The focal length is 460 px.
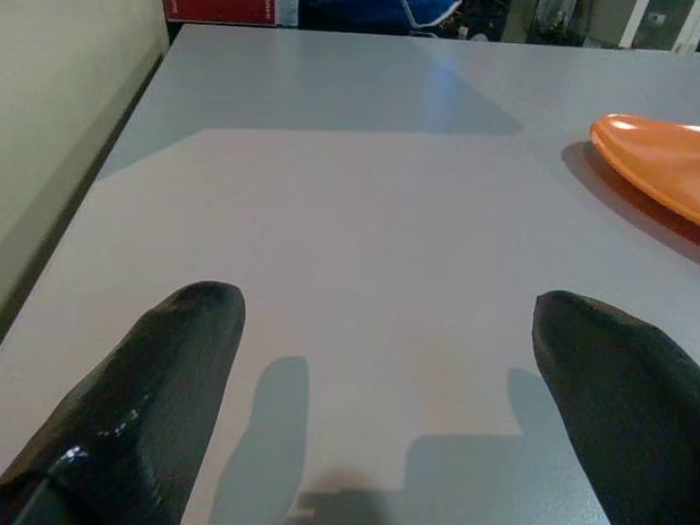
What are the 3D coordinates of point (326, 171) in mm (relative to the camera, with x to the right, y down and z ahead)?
(-14, -54, 278)

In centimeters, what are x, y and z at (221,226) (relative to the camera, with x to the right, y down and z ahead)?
(-6.1, -1.7, 22.1)

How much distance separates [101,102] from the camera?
0.390m

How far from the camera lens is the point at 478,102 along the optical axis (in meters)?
0.422

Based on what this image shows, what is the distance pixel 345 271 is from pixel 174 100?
9.80 inches

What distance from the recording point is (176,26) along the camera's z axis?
0.663m

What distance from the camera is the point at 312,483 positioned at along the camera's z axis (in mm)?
121

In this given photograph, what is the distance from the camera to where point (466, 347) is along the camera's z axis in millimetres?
165

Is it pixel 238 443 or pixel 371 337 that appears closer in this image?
pixel 238 443

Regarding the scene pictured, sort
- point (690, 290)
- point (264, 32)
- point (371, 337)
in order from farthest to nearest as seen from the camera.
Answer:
point (264, 32) > point (690, 290) > point (371, 337)

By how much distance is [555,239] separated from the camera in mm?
233

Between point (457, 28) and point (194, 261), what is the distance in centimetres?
76.1

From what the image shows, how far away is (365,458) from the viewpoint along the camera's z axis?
0.128 metres

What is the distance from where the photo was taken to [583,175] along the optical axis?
11.90 inches

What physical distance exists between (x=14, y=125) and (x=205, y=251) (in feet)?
0.485

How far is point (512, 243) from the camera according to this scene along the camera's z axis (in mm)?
227

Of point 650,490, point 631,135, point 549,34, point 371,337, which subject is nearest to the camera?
point 650,490

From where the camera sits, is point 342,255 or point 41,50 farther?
point 41,50

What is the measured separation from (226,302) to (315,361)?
69 mm

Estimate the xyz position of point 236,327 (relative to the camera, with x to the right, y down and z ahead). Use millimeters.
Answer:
(-24, 14, 99)

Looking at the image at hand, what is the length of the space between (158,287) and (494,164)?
22.2cm

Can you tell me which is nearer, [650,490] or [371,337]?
[650,490]

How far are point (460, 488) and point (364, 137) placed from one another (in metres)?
0.254
